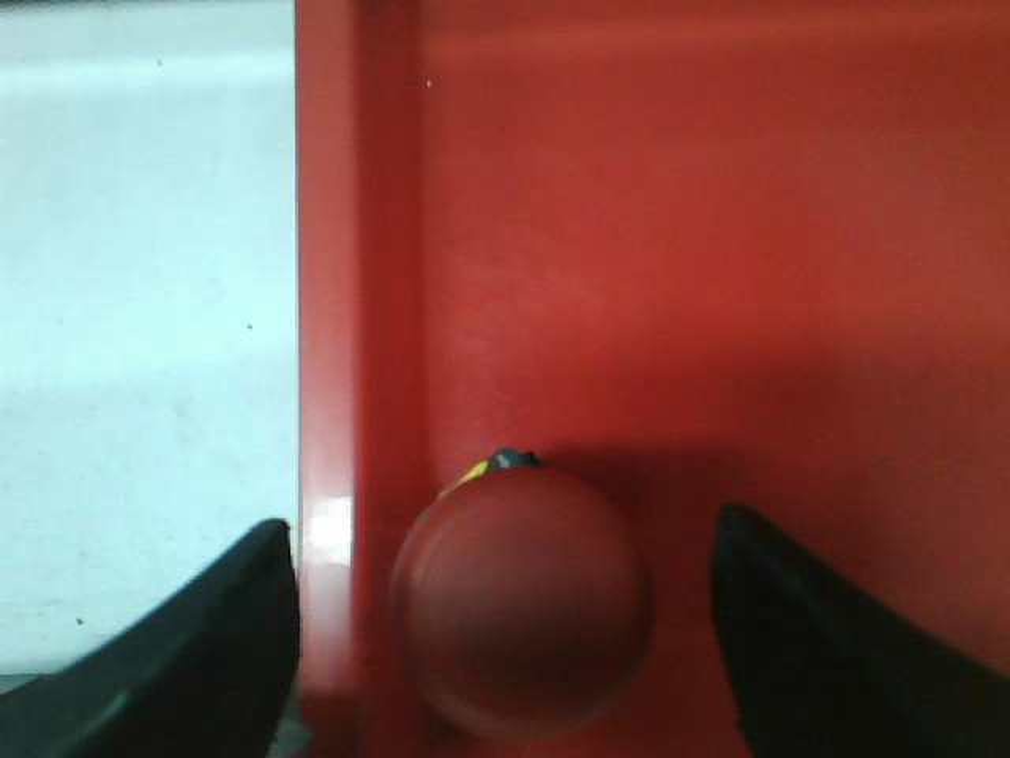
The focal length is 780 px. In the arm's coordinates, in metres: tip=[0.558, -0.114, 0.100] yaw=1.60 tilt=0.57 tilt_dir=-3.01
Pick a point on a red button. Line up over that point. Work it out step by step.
Red button: pixel (521, 608)
Spot straight below the gripper: (520, 573)
Error right in the image ≈ 0.001 m
Error up in the image ≈ -0.004 m
Image right, in the arm's axes = (cos(yaw), sin(yaw)) = (cos(1.60), sin(1.60)) = (-0.029, 1.000)
Image up, in the arm's axes = (-sin(yaw), cos(yaw)) = (-1.000, -0.029)
Move = error right * image right + error up * image up = 0.001 * (-0.029, 1.000) + (-0.004) * (-1.000, -0.029) = (0.004, 0.001) m
Goal = tip + move = (0.558, -0.114) + (0.004, 0.001) = (0.562, -0.113) m
Distance to move = sqrt(0.004^2 + 0.001^2) = 0.004 m
Lined up to begin with (within 0.02 m)? 0.004 < 0.02, so yes
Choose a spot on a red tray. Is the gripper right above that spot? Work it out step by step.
Red tray: pixel (710, 285)
Spot straight below the gripper: (520, 573)
Error right in the image ≈ 0.044 m
Error up in the image ≈ 0.063 m
Image right, in the arm's axes = (cos(yaw), sin(yaw)) = (cos(1.60), sin(1.60)) = (-0.029, 1.000)
Image up, in the arm's axes = (-sin(yaw), cos(yaw)) = (-1.000, -0.029)
Move = error right * image right + error up * image up = 0.044 * (-0.029, 1.000) + 0.063 * (-1.000, -0.029) = (-0.064, 0.042) m
Goal = tip + move = (0.558, -0.114) + (-0.064, 0.042) = (0.494, -0.072) m
Distance to move = sqrt((-0.064)^2 + 0.042^2) = 0.077 m
Lined up (within 0.02 m)? 0.077 >= 0.02, so no
